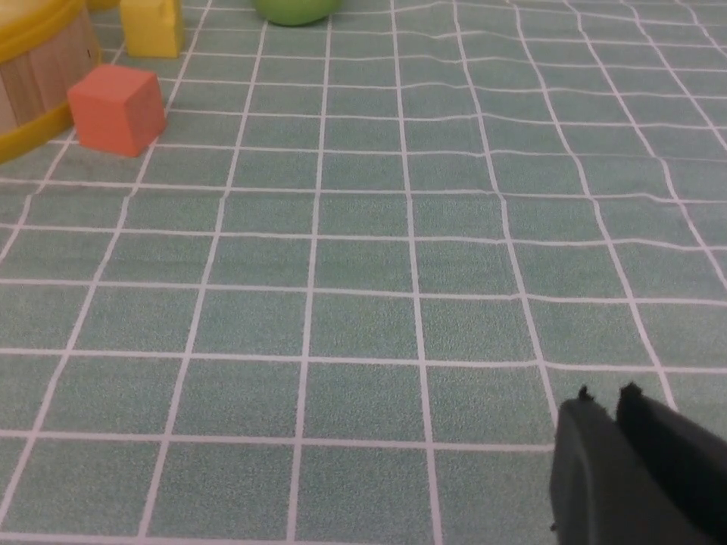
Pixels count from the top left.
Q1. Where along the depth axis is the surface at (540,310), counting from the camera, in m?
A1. Maybe 0.307 m.

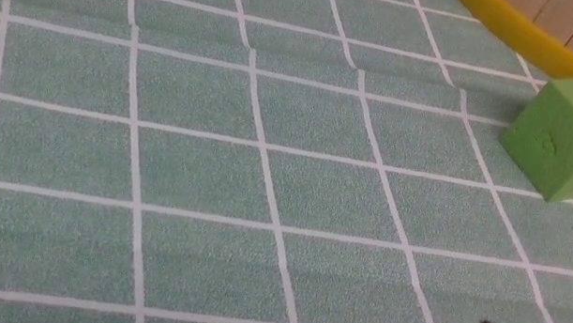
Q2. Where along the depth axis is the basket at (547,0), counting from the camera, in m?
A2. Maybe 0.414 m.

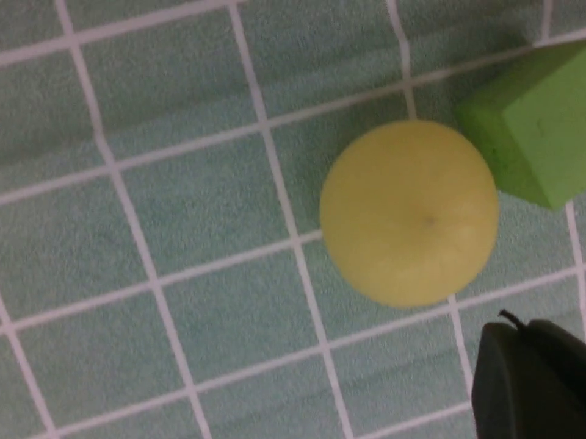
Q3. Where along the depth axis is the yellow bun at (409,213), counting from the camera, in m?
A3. Maybe 0.149 m.

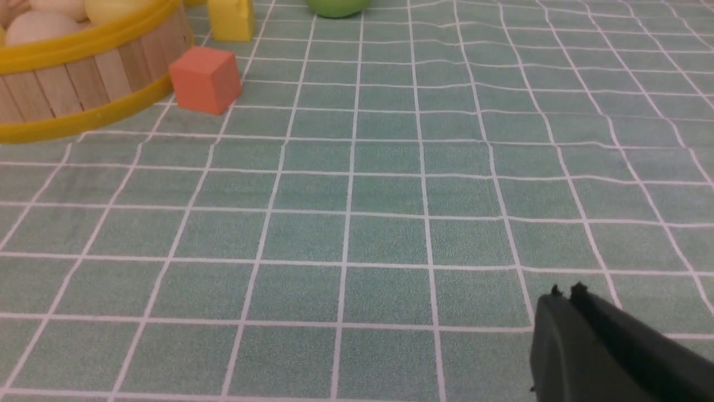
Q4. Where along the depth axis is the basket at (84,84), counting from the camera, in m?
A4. Maybe 0.365 m.

